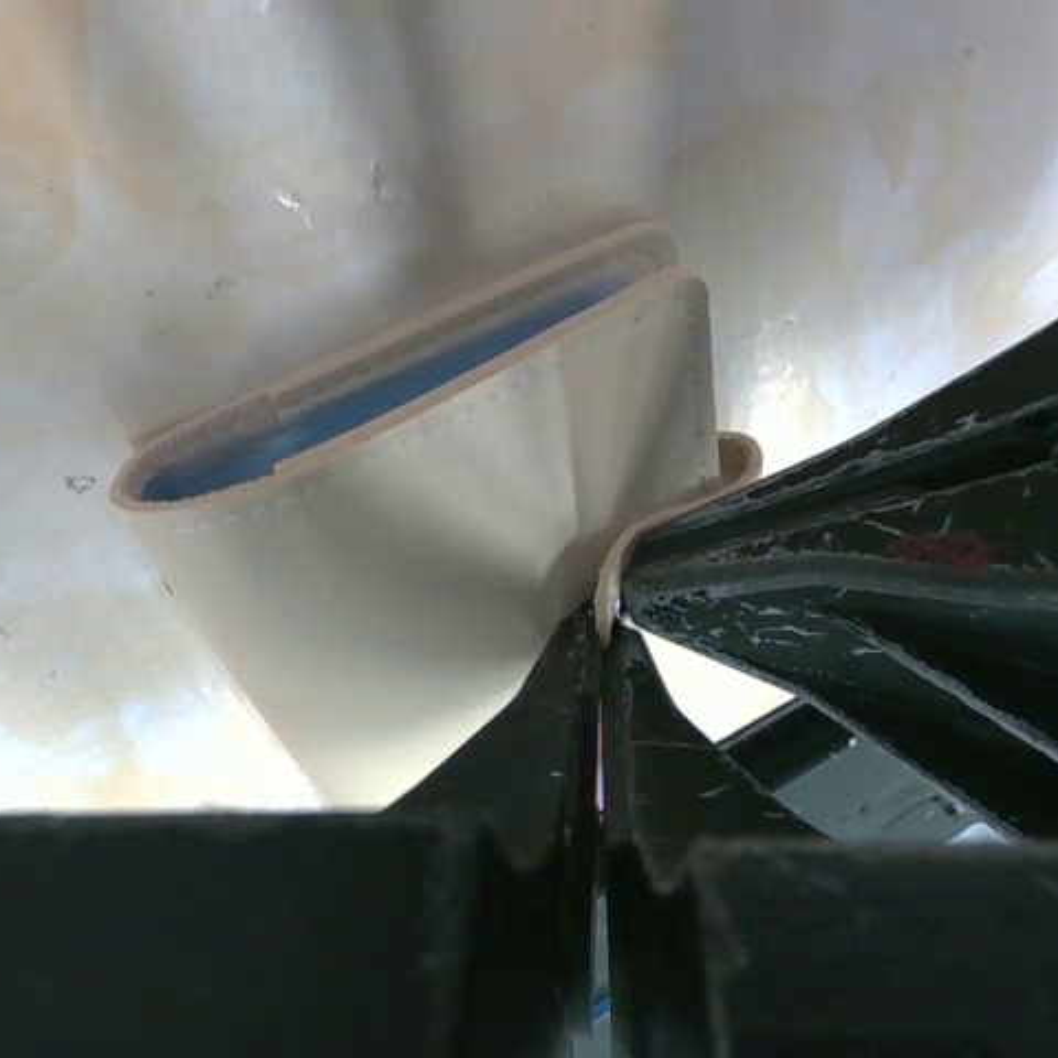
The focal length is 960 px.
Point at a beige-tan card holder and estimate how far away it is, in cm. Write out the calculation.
Location: (378, 516)
Endpoints: (221, 658), (706, 294)
Span in pixels = √((706 − 221)² + (658 − 294)²) = 606 px
Real span ≈ 8.1 cm
Distance = focal length × real span / span in pixels = 960 × 8.1 / 606 = 12.8 cm
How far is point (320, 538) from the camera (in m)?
0.117
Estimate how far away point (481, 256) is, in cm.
12.1
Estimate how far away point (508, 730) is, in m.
0.099
